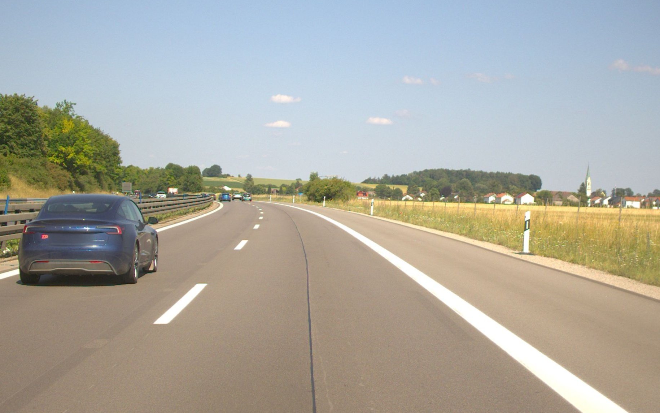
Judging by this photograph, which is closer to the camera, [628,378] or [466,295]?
[628,378]

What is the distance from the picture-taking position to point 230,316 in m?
15.0

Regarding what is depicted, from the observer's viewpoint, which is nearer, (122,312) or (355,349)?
(355,349)

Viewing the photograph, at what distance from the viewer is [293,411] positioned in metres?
8.63

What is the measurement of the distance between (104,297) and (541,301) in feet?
20.0

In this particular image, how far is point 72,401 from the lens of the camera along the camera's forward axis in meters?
8.94

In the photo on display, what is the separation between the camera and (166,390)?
9.34m

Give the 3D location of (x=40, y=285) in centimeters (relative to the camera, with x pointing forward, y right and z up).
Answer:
(1699, -397, -107)

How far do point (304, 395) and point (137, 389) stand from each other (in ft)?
4.23

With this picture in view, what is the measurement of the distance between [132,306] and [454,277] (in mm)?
7140

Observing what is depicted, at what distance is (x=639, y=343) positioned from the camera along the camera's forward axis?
12.4 m

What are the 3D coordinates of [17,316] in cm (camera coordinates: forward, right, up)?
(1471, -371, -130)

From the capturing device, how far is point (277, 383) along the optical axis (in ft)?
32.2

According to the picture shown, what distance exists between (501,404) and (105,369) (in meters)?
3.43

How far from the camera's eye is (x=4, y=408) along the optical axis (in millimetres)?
8703

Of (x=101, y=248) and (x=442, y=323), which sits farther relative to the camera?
(x=101, y=248)

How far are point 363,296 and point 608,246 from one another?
15.0m

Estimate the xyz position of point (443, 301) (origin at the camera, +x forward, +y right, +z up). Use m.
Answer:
(17.01, 1.56, -1.29)

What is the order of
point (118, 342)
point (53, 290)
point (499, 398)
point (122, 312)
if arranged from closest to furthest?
point (499, 398) → point (118, 342) → point (122, 312) → point (53, 290)

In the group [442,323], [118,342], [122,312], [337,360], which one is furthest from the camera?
[122,312]

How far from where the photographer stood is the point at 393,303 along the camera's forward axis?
16.6m

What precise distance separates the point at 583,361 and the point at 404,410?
308 cm

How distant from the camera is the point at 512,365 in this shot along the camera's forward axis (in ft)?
35.5
